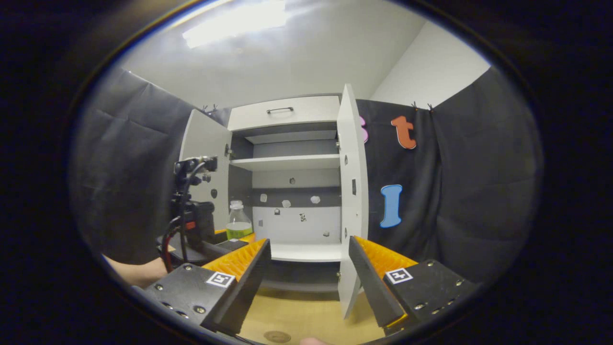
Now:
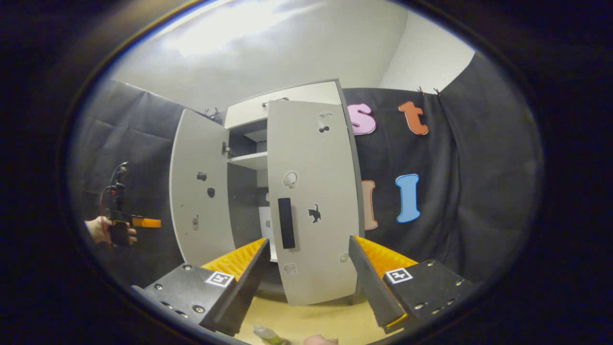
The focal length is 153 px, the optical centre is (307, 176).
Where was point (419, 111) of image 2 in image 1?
[410, 126]
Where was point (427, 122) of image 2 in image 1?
[416, 137]
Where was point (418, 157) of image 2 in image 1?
[404, 170]
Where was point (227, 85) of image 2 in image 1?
[226, 81]
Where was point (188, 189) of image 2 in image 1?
[195, 190]
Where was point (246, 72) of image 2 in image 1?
[246, 70]
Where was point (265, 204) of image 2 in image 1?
[259, 204]
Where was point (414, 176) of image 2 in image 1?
[399, 187]
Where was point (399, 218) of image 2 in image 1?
[382, 224]
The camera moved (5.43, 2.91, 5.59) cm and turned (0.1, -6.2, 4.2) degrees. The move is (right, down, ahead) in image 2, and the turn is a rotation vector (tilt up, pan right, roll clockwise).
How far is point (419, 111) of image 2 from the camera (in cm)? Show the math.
In image 1: (410, 126)
Lens distortion: too large to triangulate
Depth by eye ≈ 73.9 cm
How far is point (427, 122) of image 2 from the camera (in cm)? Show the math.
In image 1: (416, 137)
Lens distortion: too large to triangulate
Depth by eye ≈ 72.3 cm
